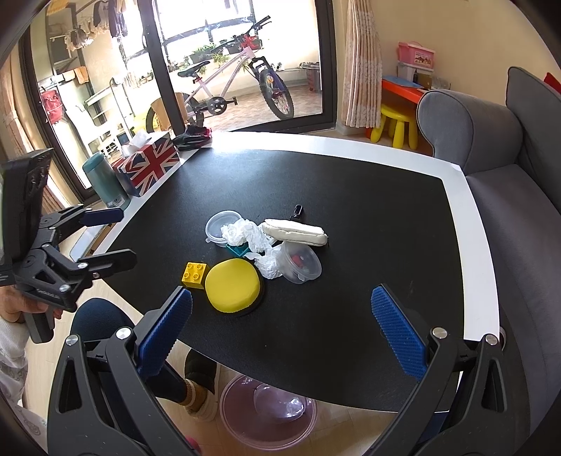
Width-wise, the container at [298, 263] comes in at 5.6 centimeters.
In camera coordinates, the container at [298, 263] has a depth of 25.2 centimeters.
